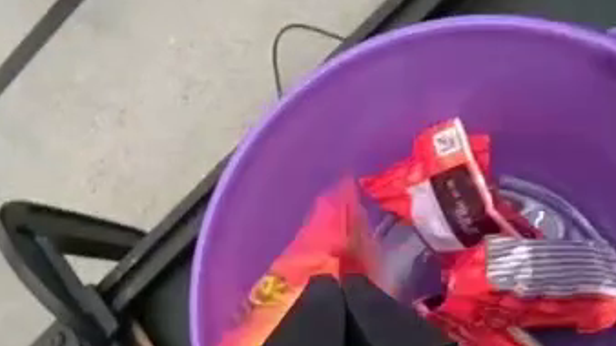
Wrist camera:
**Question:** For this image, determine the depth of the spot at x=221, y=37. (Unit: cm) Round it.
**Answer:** 129

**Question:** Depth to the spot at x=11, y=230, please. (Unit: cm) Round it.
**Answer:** 29

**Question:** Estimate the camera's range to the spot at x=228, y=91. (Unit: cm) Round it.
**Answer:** 125

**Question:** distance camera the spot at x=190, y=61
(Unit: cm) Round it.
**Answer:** 131

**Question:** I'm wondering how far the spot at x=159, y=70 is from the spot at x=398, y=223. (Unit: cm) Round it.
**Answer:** 120

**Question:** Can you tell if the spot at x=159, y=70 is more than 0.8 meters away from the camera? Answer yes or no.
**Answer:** Yes

